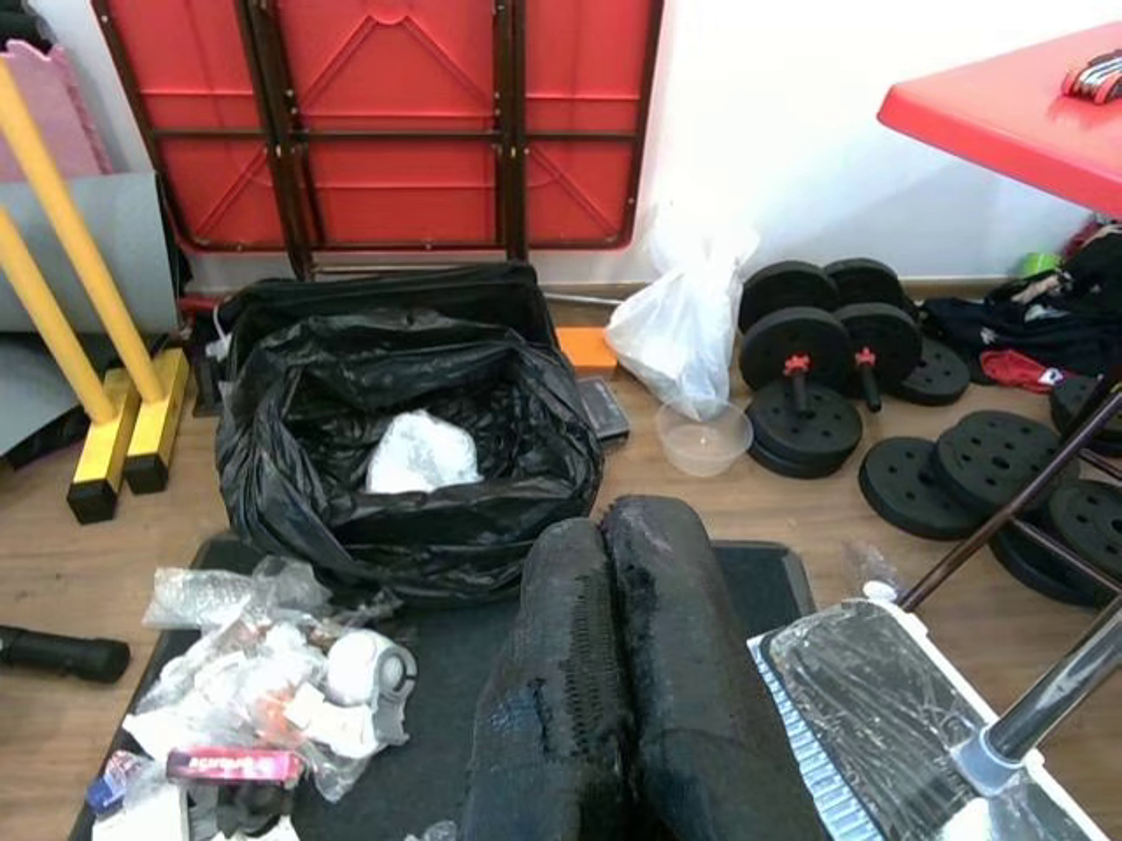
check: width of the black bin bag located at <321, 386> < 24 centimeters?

No.

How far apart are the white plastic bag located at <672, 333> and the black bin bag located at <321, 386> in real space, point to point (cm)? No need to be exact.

62 centimeters.

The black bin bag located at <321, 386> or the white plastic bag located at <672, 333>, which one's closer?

The black bin bag.

